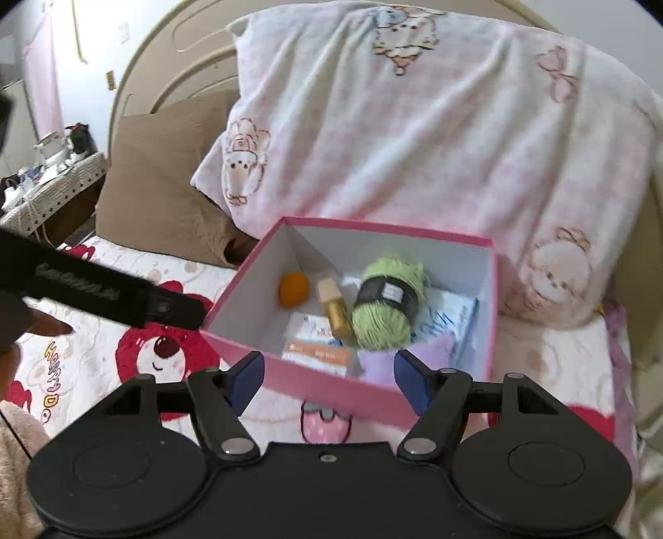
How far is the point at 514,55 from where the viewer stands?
221 millimetres

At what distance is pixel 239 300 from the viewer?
36.5cm

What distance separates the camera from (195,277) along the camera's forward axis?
0.525m

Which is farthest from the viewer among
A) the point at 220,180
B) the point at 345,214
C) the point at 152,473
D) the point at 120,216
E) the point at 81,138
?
the point at 81,138

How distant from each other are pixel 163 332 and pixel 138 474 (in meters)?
0.471

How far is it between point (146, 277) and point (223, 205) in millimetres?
241

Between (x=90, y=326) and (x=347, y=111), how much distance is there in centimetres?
59.9

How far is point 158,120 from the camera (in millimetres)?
584

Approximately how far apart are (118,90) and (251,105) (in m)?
0.737

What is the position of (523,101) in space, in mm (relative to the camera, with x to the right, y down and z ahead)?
(215, -203, 242)

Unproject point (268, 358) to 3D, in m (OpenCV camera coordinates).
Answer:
(-0.054, 0.065, 0.273)

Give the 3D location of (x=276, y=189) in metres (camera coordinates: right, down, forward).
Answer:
(-0.074, -0.141, 0.429)

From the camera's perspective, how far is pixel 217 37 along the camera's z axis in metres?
0.456

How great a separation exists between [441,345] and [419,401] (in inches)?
9.26

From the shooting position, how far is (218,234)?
19.40 inches

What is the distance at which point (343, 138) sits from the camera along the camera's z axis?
369mm

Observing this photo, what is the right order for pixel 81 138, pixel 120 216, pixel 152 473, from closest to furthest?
pixel 152 473 < pixel 120 216 < pixel 81 138

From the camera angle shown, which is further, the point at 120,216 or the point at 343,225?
the point at 120,216

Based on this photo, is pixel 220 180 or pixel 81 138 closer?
pixel 220 180

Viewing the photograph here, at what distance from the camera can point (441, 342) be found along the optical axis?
318mm

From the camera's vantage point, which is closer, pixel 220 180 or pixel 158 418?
pixel 158 418

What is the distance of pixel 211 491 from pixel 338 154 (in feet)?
1.318

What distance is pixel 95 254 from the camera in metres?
0.662
